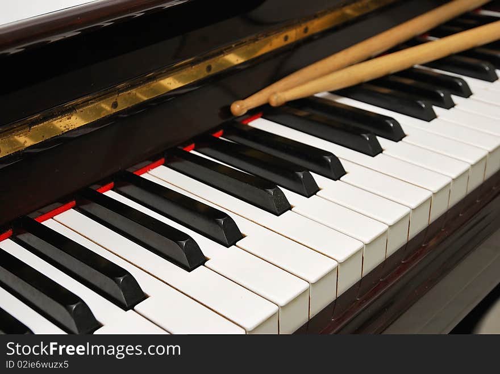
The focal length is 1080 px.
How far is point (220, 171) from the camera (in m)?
0.627
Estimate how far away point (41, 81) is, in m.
0.563
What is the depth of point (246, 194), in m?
0.607
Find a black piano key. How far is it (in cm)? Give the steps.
Position in the image: (80, 264)
Edges: (20, 222), (142, 300)
Apparent size = √((142 − 20)² + (300 − 222)²) = 145 px
Actual size ≈ 7.3 cm
Depth = focal length × actual size / apparent size = 1080 × 7.3 / 145 = 54.4 cm
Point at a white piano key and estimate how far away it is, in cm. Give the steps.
Position in the image: (182, 279)
Edges: (59, 214), (276, 325)
Apparent size = √((276 − 59)² + (325 − 214)²) = 244 px
Actual size ≈ 12.0 cm
Depth = focal length × actual size / apparent size = 1080 × 12.0 / 244 = 53.1 cm
